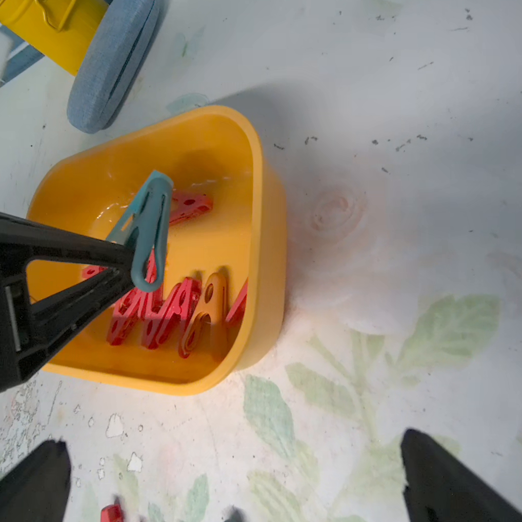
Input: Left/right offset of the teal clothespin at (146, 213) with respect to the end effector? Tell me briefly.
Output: 41 mm left, roughly.
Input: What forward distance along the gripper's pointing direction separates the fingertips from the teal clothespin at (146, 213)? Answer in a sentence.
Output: I'd say 106 mm.
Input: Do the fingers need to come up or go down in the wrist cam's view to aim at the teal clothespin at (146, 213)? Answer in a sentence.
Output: Shift up.
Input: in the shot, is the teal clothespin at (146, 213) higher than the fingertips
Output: Yes.
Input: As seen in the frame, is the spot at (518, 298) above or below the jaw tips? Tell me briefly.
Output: The spot at (518, 298) appears above the jaw tips in the frame.
